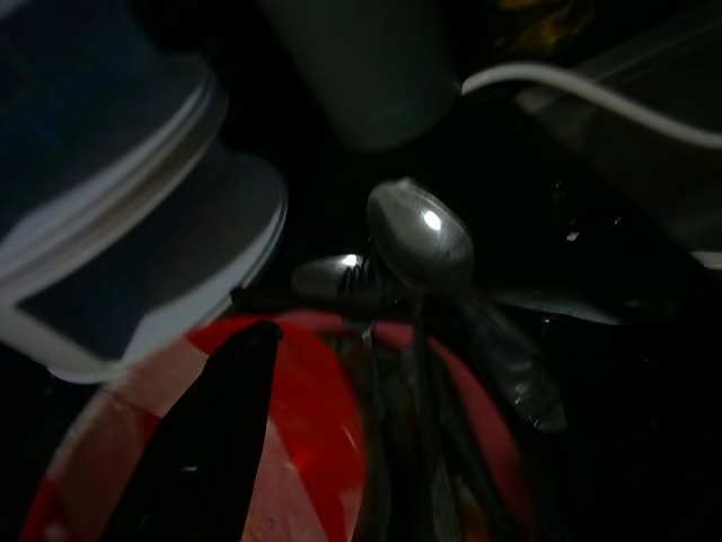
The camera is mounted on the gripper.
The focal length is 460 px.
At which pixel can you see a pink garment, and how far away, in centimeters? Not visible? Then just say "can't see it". can't see it
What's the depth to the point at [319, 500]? approximately 19.2 cm
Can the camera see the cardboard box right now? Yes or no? no
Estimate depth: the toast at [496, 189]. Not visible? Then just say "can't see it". can't see it
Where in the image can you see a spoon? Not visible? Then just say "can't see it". [421, 232]
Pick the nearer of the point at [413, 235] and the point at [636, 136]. the point at [413, 235]
